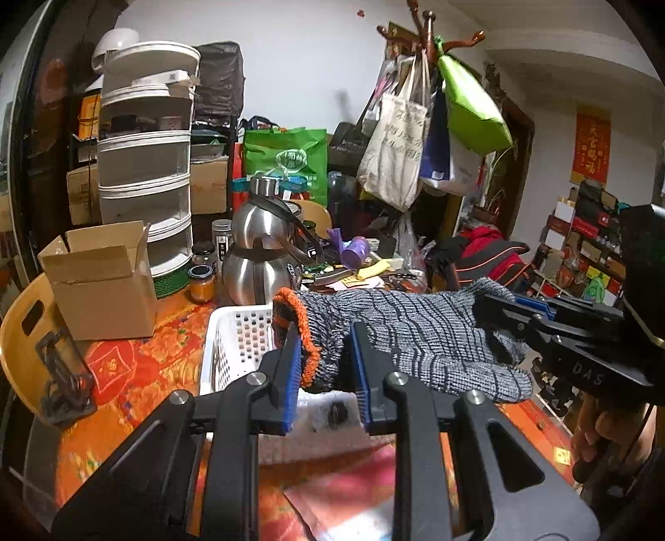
Prompt: Where along the depth axis is the steel gourd-shaped kettle at 260,258, counting from the camera, in cm?
Response: Roughly 45.8cm.

Prompt: Where along the depth axis is the orange cuff at 302,332, counting from the camera, in cm?
Response: Roughly 11.3cm.

Prompt: Where along the depth axis is the white perforated plastic basket at 233,345, counting from the camera, in cm?
Response: Roughly 37.0cm.

Prompt: Where along the depth axis is the floral orange tabletop at 137,366, counting from the camera, in cm?
Response: Roughly 34.1cm.

Prompt: Where along the depth axis is the surface at 341,121, counting from the camera, in cm?
Response: Roughly 134.7cm.

Prompt: Where along the depth axis is the surface at 122,355, counting from the camera, in cm?
Response: Roughly 34.7cm.

